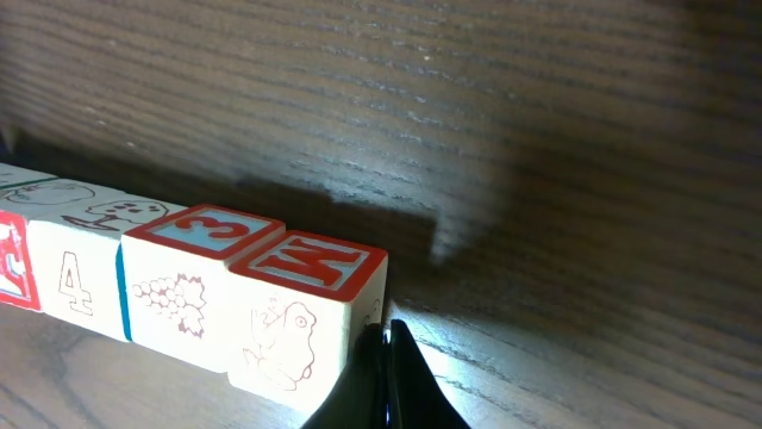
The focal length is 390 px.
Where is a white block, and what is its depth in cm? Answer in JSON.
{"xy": [307, 284], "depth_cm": 8.2}
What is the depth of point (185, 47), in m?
0.112
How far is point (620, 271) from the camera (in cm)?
9.0
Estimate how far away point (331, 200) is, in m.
0.108
